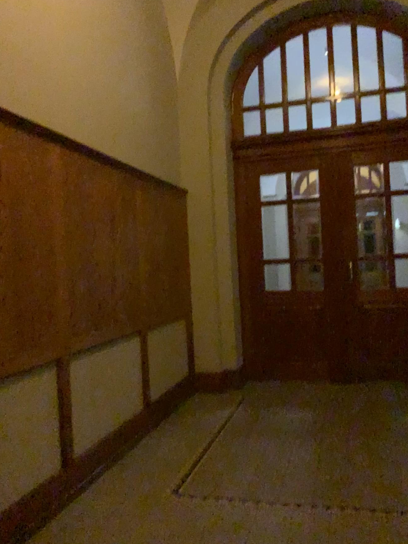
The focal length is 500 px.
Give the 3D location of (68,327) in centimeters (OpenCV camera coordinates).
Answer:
(-85, 35, 317)

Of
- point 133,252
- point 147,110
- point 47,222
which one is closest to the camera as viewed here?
point 47,222

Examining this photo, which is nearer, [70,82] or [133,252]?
[70,82]

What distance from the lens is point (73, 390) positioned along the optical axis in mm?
3240

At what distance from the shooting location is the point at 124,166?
4.06 metres

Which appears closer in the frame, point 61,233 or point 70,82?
point 61,233

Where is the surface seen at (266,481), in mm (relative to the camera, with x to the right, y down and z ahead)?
(401, 1339, 3242)

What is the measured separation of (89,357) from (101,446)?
650 millimetres

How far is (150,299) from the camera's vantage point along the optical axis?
448 cm

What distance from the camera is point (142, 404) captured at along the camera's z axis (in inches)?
169

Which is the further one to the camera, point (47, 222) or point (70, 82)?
point (70, 82)

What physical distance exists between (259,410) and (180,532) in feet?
7.18

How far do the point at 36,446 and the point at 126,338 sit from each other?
1.30 meters

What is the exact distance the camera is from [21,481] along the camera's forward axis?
273 cm

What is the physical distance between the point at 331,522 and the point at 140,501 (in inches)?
43.9

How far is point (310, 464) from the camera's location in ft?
11.3

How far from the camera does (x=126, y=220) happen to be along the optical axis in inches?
160

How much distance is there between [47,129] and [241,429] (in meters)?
2.80

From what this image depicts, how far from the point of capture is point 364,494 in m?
2.99

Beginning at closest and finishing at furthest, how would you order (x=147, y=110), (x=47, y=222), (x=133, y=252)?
(x=47, y=222) → (x=133, y=252) → (x=147, y=110)

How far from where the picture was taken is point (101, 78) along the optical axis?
381 cm

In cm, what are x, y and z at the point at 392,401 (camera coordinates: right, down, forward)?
(181, 125, 483)

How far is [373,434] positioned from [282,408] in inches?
39.5
